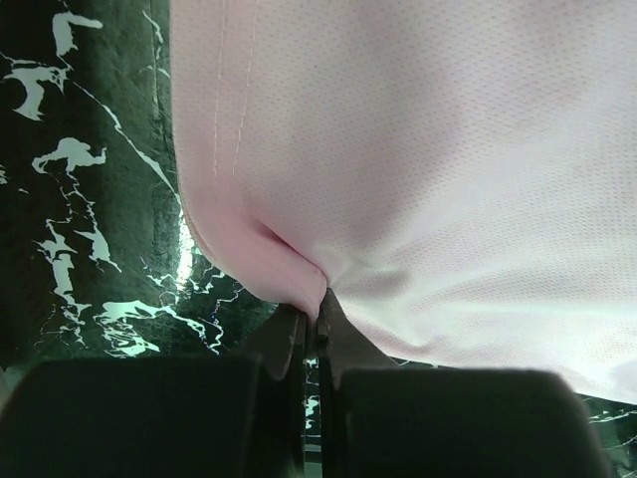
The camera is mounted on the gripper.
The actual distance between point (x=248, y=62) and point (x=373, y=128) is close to three centimetres.
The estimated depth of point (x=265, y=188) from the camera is eleven centimetres.
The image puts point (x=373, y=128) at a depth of ten centimetres.
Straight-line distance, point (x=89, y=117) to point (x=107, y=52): two centimetres.
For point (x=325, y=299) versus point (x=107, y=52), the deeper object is point (x=325, y=299).
